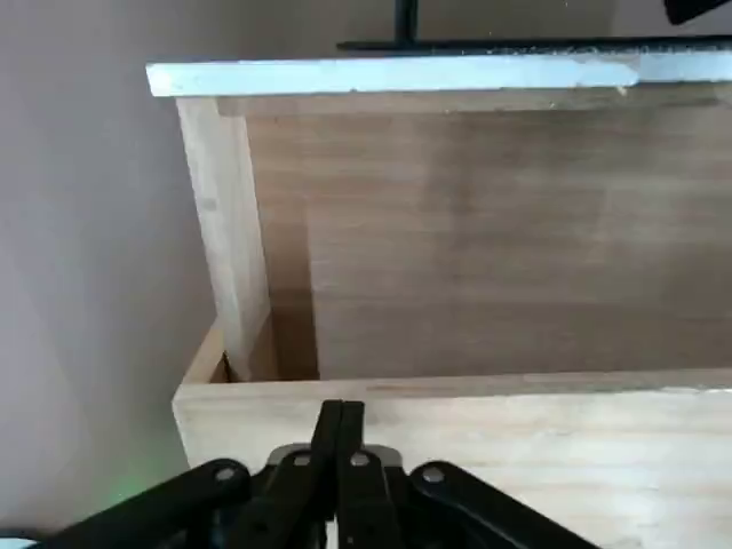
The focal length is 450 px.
Going by depth from the camera, is the spot at pixel (381, 426) the nearer one relative to the spot at pixel (427, 95)?
[A] Yes
[B] No
-> [B]
Please report the distance between the lens and the spot at pixel (228, 190).
[A] 29.2 centimeters
[B] 16.8 centimeters
[C] 9.6 centimeters
-> [B]
I want to know how far the spot at pixel (467, 374) is from the camera.
[A] 109.7 centimeters
[B] 24.7 centimeters
[C] 40.6 centimeters
[D] 66.8 centimeters
-> [B]
